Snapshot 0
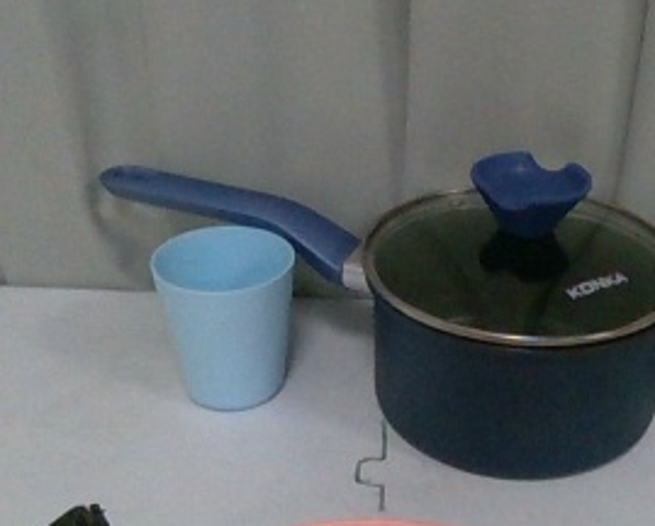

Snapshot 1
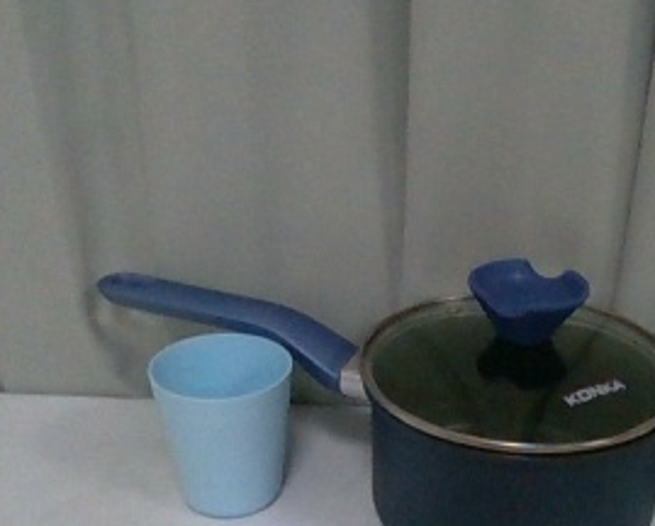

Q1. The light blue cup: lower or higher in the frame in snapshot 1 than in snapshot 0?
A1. Lower

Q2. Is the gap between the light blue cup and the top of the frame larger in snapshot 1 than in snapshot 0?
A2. Yes

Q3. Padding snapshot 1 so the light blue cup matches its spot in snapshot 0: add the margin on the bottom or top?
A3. Bottom

